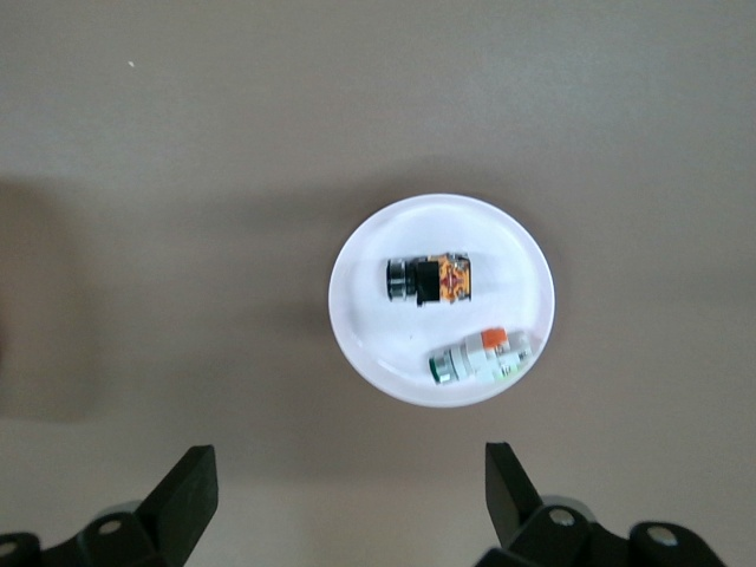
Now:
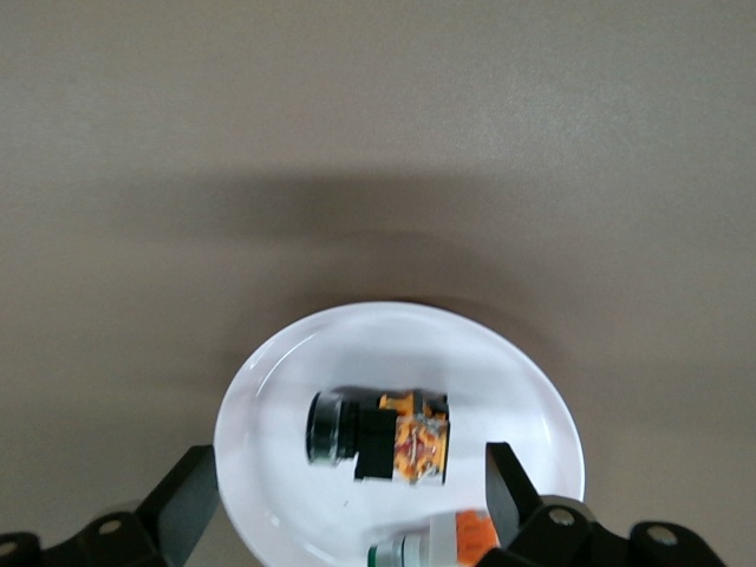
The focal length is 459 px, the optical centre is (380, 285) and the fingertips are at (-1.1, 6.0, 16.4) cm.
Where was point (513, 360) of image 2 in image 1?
[504, 222]
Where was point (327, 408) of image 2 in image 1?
[397, 266]
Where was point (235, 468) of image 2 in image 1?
[340, 316]
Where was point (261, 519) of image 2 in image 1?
[357, 347]
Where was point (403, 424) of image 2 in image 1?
[443, 266]
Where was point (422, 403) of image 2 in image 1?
[452, 255]
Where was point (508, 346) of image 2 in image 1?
[501, 213]
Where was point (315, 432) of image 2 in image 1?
[392, 280]
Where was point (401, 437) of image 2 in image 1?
[442, 274]
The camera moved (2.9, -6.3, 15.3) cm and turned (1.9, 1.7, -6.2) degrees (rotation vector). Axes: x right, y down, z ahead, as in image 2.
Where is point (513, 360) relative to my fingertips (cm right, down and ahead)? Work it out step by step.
Same point in image 1: (504, 222)
Lens distortion: small
With the camera's turn undone = (504, 222) rotated by (-1.9, -1.7, 6.2) degrees = (494, 251)
Shift in y = 251 - 360 = -109 px
Pixels from centre = 251 - 285 = -34 px
Depth = (focal length × move down - pixels from centre × move ahead) / shift = (459 × (-6.3) - (-34) × 15.3) / (-109) = (-2891.7 - (-520.2)) / (-109) = -2371.5 / (-109) = 21.8 cm
Right of the camera = (x - centre x) × depth / focal length = (513 - 380) × 21.8 / 459 = 6.3 cm
Down from the camera = (y - centre y) × depth / focal length = (360 - 285) × 21.8 / 459 = 3.6 cm
From the fingertips = (right, down, depth) - fingertips = (6.3, 3.6, 21.8) - (-1.1, 6.0, 16.4) = (7.4, -2.4, 5.4) cm
Between the fingers? no
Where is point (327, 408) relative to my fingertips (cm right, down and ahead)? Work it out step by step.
Same point in image 1: (397, 266)
Lens distortion: small
With the camera's turn undone = (397, 266) rotated by (-1.9, -1.7, 6.2) degrees = (385, 282)
Shift in y = 282 - 408 = -126 px
Pixels from centre = 282 - 285 = -3 px
Depth = (focal length × move down - pixels from centre × move ahead) / shift = (459 × (-6.3) - (-3) × 15.3) / (-126) = (-2891.7 - (-45.9)) / (-126) = -2845.8 / (-126) = 22.6 cm
Right of the camera = (x - centre x) × depth / focal length = (327 - 380) × 22.6 / 459 = -2.6 cm
Down from the camera = (y - centre y) × depth / focal length = (408 - 285) × 22.6 / 459 = 6.1 cm
From the fingertips = (right, down, depth) - fingertips = (-2.6, 6.1, 22.6) - (-1.1, 6.0, 16.4) = (-1.5, 0.1, 6.2) cm
Between the fingers? no
